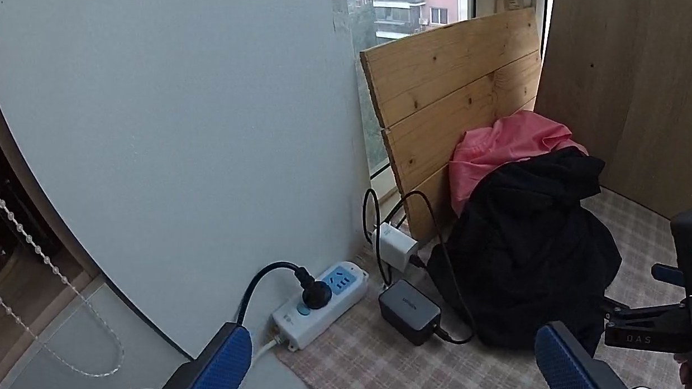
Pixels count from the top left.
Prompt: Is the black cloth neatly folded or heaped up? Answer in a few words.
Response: Heaped up in a loose pile

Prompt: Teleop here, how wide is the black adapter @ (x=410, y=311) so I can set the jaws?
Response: ~49 millimeters

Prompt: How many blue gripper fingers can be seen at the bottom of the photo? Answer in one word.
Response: Two

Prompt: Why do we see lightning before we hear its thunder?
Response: Light travels through air much faster than sound does.

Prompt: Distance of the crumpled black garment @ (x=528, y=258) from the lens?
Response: ~371 millimeters

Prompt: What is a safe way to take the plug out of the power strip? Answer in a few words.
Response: Grip the plug, not the cord

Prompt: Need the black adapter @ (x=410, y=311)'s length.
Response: ~72 millimeters

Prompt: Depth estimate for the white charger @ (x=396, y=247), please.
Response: ~407 millimeters

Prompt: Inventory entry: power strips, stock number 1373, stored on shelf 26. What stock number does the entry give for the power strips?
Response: The stock number for the power strips is 1373.

